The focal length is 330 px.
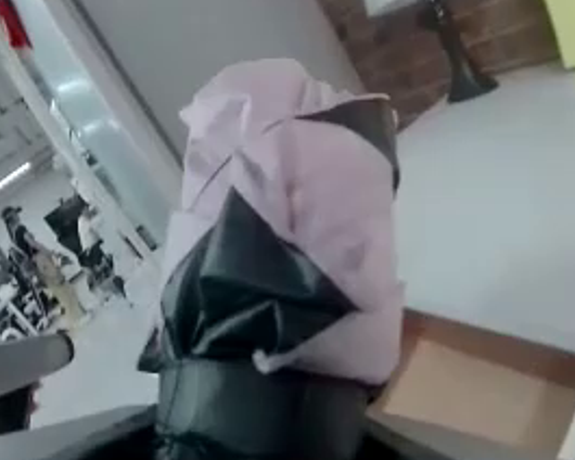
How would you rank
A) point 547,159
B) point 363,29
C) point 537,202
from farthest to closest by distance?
point 363,29, point 547,159, point 537,202

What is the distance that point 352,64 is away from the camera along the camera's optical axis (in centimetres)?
81.1

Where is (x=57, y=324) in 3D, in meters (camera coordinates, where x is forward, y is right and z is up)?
(3.287, -2.750, -1.125)

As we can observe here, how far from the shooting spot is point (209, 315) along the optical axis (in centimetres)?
7.7

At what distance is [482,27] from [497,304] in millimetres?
622

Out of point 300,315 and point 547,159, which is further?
point 547,159

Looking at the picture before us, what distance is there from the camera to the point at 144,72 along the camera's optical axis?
1.563ft

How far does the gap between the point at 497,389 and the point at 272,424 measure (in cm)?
39.7

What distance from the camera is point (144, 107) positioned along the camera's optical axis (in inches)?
18.90

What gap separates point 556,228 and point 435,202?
120mm

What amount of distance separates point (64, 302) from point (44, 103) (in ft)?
10.314

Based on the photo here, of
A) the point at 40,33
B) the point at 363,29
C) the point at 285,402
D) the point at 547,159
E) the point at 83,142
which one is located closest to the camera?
the point at 285,402

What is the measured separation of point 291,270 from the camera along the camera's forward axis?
79mm

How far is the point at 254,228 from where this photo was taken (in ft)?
0.271

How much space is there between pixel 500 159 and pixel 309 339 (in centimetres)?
32.3

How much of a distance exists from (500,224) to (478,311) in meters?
0.085

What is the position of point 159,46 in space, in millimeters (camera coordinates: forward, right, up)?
(489, -209, 312)

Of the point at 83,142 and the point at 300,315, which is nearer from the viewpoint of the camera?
the point at 300,315

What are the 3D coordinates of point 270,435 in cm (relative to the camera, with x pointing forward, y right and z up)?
(6.8, -0.3, -4.8)

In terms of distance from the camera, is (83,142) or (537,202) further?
(83,142)

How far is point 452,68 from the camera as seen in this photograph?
1.742 feet

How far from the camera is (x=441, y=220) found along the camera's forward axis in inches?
10.52

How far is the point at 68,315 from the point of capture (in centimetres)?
318.1
